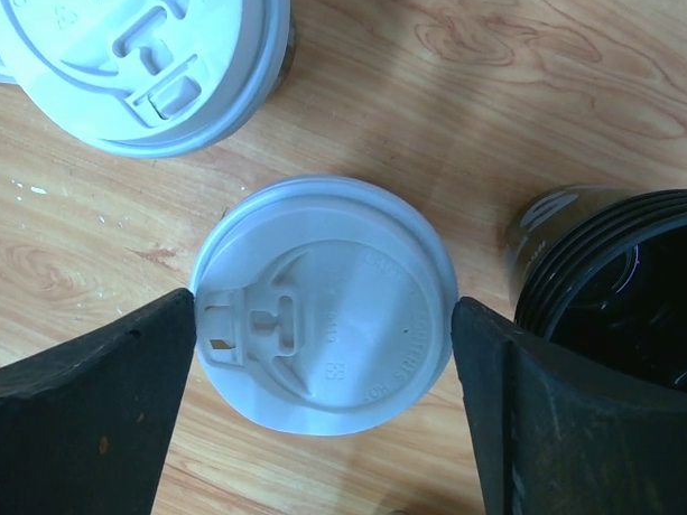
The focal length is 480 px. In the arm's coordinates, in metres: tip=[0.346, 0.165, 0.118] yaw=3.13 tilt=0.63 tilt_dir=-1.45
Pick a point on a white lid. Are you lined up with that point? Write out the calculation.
White lid: pixel (324, 288)
Going straight down, the gripper lands at: (322, 301)
Error right in the picture ≈ 0.001 m
Error up in the picture ≈ 0.005 m
Picture right, in the arm's axes = (cos(yaw), sin(yaw)) = (cos(3.13), sin(3.13)) = (-1.000, 0.012)
Picture up, in the arm's axes = (-sin(yaw), cos(yaw)) = (-0.012, -1.000)
Move = error right × picture right + error up × picture up = 0.001 × (-1.000, 0.012) + 0.005 × (-0.012, -1.000) = (-0.001, -0.005) m
Goal = tip + move = (0.346, 0.165) + (-0.001, -0.005) = (0.345, 0.160) m
Distance to move = √((-0.001)² + (-0.005)²) = 0.005 m
Lined up (within 0.02 m)? 0.005 < 0.02, so yes
